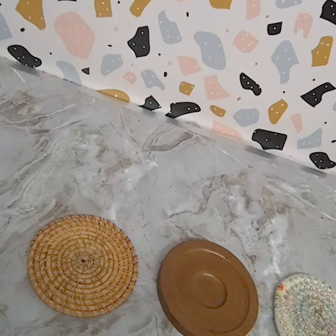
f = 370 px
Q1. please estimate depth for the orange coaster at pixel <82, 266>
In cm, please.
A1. 35.5 cm

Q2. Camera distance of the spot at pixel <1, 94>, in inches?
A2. 19.2 in

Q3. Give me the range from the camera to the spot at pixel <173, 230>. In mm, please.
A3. 427 mm

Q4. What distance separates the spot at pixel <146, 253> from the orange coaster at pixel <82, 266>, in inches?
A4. 2.9 in

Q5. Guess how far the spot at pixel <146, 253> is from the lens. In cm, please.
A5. 39.4 cm

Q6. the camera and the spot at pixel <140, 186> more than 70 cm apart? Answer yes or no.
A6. no

